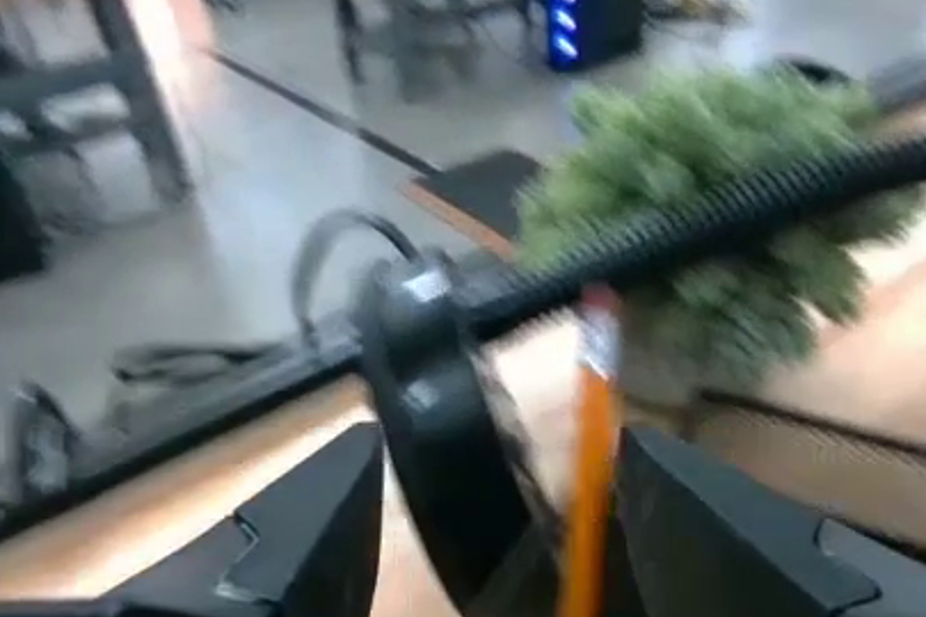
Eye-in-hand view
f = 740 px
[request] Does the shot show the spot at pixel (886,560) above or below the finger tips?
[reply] below
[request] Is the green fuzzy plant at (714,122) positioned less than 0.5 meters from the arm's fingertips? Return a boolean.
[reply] true
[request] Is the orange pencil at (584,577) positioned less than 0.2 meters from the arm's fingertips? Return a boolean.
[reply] true
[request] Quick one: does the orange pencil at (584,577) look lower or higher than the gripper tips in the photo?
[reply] lower
